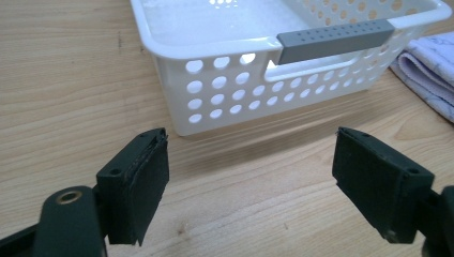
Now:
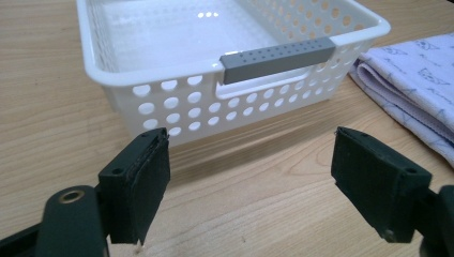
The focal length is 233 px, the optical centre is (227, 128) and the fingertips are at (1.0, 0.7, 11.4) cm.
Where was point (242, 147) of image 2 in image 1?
[280, 134]
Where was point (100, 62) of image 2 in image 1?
[151, 36]
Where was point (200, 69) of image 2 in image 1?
[256, 46]
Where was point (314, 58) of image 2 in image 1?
[369, 41]
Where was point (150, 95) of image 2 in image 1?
[201, 73]
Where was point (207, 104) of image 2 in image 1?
[252, 86]
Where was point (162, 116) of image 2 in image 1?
[207, 96]
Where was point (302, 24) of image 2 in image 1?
[342, 9]
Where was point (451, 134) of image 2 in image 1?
out of view
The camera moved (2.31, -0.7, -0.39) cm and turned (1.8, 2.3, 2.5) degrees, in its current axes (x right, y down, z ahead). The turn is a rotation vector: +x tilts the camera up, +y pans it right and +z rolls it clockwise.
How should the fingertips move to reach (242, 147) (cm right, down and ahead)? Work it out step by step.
In image 1: (280, 134)
Lens distortion: small
Without the rotation = (280, 134) rotated by (-1.8, -2.3, -2.5) degrees = (271, 139)
Shift in x = 271 − 242 = 29 px
Pixels from centre = 271 − 227 = 44 px
Depth = (focal length × move right − pixels from centre × move ahead) ÷ shift = (233 × 2.31 − 44 × (-0.39)) ÷ 29 = (538.23 − (-17.16)) ÷ 29 = 555.39 ÷ 29 = 19.2 cm
Right of the camera = (x − centre x) × depth ÷ focal length = (242 − 227) × 19.2 ÷ 233 = 1.2 cm
Down from the camera = (y − centre y) × depth ÷ focal length = (147 − 128) × 19.2 ÷ 233 = 1.6 cm
From the fingertips = (right, down, depth) − fingertips = (1.2, 1.6, 19.2) − (1.0, 0.7, 11.4) = (0.2, 0.9, 7.8) cm
Would the fingertips close on that exact spot? no
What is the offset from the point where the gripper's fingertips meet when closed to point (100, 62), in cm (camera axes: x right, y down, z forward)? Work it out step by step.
In image 1: (151, 36)
Lens distortion: small
Without the rotation = (151, 36) rotated by (-1.8, -2.3, -2.5) degrees = (138, 47)
Shift in x = 138 − 100 = 38 px
Pixels from centre = 138 − 227 = -89 px
Depth = (focal length × move right − pixels from centre × move ahead) ÷ shift = (233 × 2.31 − (-89) × (-0.39)) ÷ 38 = (538.23 − 34.71) ÷ 38 = 503.52 ÷ 38 = 13.3 cm
Right of the camera = (x − centre x) × depth ÷ focal length = (100 − 227) × 13.3 ÷ 233 = -7.2 cm
Down from the camera = (y − centre y) × depth ÷ focal length = (62 − 128) × 13.3 ÷ 233 = -3.8 cm
From the fingertips = (right, down, depth) − fingertips = (-7.2, -3.8, 13.3) − (1.0, 0.7, 11.4) = (-8.2, -4.5, 1.9) cm
Would the fingertips close on that exact spot? no
